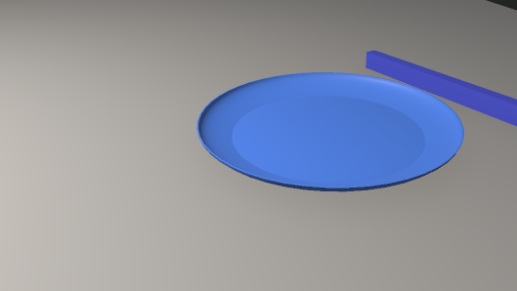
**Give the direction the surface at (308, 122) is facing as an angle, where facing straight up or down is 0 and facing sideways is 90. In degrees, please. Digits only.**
0

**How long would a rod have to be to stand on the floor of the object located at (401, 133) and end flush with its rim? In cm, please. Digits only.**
1.1

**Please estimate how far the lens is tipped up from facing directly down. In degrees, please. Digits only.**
62

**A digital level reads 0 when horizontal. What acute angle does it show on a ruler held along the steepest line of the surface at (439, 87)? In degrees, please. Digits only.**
90

